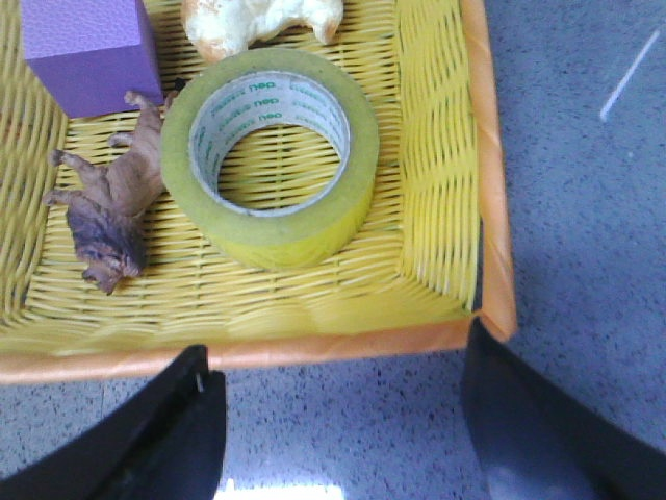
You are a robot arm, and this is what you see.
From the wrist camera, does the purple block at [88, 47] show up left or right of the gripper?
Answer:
For the purple block at [88, 47], it's left.
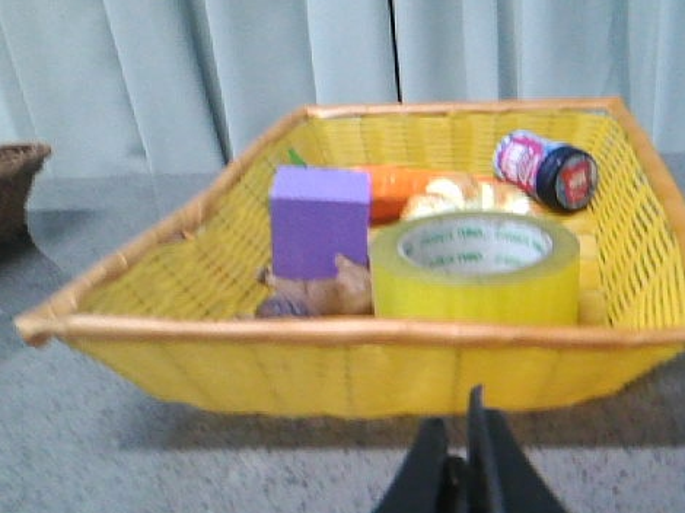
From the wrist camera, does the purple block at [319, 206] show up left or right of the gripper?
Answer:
For the purple block at [319, 206], it's left.
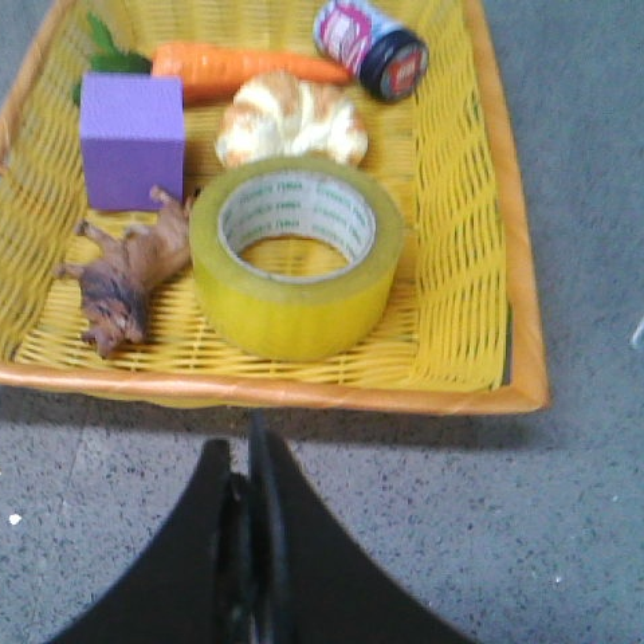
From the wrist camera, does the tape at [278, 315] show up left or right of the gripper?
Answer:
For the tape at [278, 315], it's right.
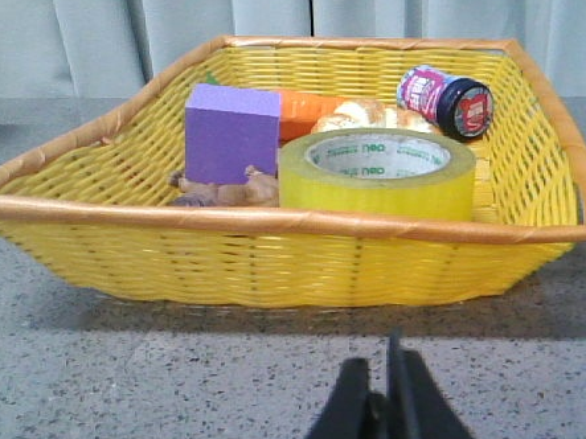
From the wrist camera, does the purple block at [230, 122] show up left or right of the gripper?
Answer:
For the purple block at [230, 122], it's left.
